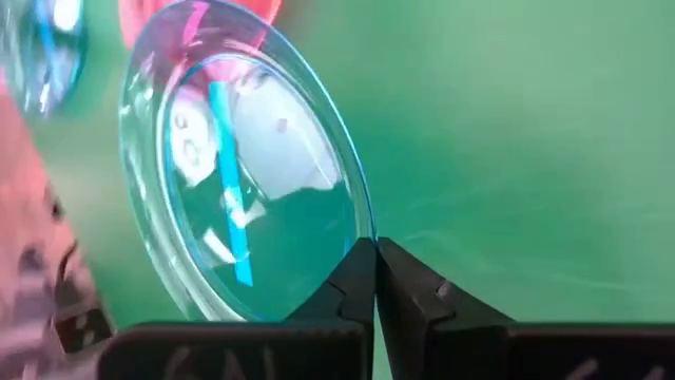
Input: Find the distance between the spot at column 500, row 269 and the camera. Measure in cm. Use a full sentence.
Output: The estimated depth of the spot at column 500, row 269 from the camera is 16.3 cm.
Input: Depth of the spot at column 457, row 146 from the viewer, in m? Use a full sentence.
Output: Measured from the camera, the spot at column 457, row 146 is 0.168 m away.
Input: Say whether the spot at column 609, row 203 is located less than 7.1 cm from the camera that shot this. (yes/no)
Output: no
